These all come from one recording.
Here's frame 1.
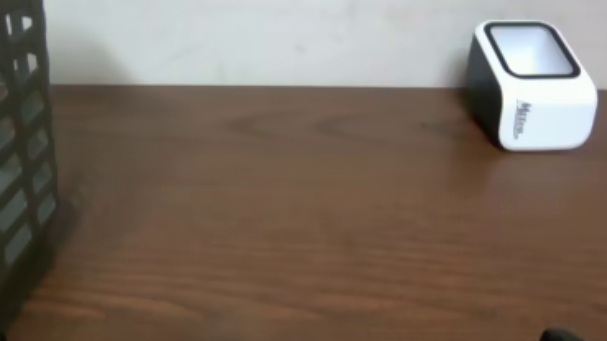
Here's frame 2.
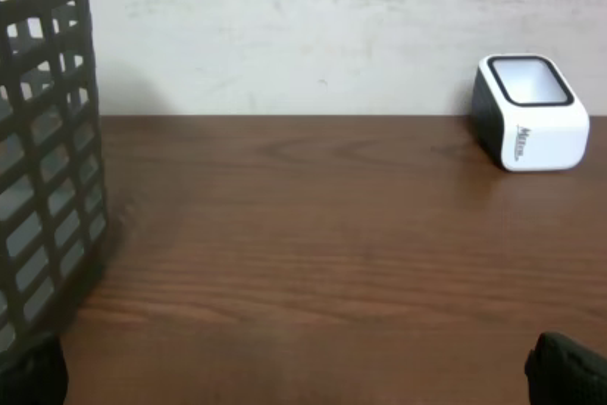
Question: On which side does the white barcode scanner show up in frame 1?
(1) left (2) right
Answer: (2)

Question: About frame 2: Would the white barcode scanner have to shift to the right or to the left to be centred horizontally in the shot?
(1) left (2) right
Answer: (1)

